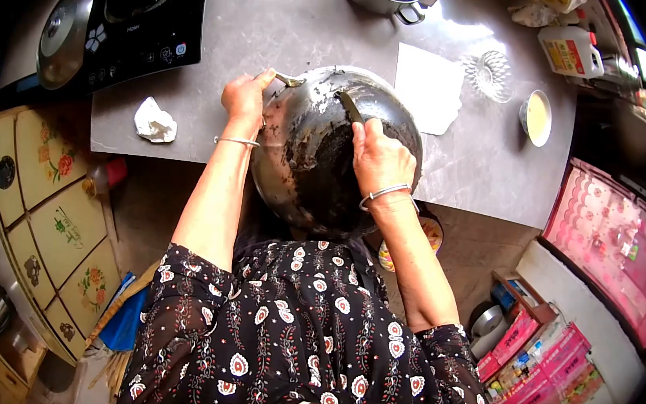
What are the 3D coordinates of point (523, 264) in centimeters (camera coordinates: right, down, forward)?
(221.3, 65.2, 191.3)

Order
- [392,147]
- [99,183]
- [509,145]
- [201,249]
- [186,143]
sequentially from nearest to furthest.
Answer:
[201,249]
[392,147]
[186,143]
[509,145]
[99,183]

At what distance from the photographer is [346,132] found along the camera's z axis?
1.061ft

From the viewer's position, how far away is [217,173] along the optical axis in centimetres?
27.5

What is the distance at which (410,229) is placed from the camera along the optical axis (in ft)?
0.92

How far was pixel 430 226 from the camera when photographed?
35.00 inches

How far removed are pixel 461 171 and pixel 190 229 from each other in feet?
1.85

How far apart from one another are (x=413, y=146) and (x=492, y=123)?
326 millimetres

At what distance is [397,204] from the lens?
281 millimetres

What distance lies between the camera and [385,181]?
0.917 feet

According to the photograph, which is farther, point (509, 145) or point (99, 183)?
point (99, 183)

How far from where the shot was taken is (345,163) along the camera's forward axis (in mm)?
339

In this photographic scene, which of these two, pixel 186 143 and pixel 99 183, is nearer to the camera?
pixel 186 143

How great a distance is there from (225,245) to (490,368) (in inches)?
99.15

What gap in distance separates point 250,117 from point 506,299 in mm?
2661

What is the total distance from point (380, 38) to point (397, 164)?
285mm

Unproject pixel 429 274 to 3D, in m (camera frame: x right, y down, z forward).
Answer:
(0.135, 0.089, 0.275)

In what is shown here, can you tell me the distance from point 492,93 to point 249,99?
546 millimetres

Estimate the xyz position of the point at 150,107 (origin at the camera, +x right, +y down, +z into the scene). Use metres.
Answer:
(-0.320, -0.181, 0.344)

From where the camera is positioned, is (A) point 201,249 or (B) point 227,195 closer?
(A) point 201,249

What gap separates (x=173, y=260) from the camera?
21.6 centimetres

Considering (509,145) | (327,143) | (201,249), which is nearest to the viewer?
(201,249)

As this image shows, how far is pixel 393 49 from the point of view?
0.39m
